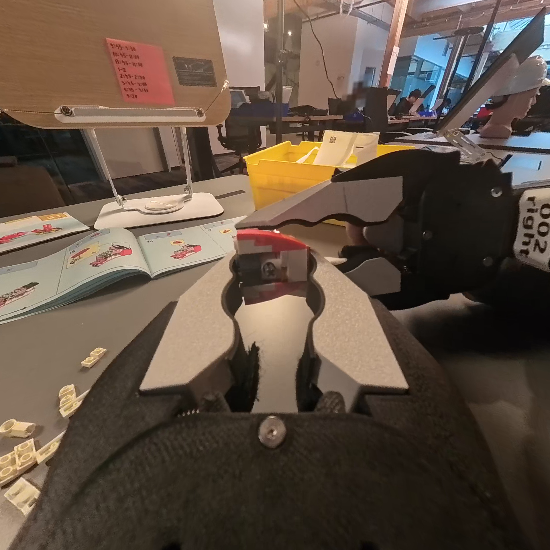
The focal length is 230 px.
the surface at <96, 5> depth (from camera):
326 mm
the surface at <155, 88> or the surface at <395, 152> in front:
The surface at <395, 152>
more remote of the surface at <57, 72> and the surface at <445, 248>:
The surface at <57, 72>
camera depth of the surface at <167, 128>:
3633 mm
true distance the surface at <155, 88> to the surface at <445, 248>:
485 mm
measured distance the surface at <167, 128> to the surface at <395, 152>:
4513 mm
